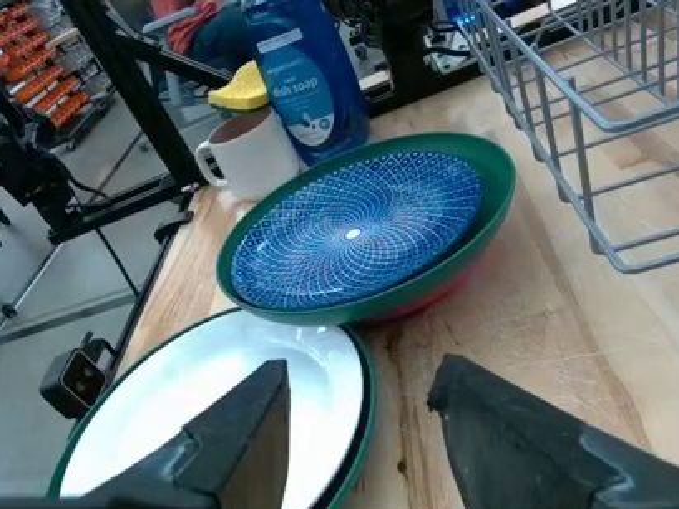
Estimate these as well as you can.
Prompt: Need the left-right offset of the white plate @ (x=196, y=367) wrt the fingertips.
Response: From here, 11.1 cm left.

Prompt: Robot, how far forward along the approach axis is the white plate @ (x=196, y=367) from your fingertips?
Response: 30.3 cm more.

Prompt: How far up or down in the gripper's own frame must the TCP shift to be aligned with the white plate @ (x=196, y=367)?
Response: It's 15.8 cm down.

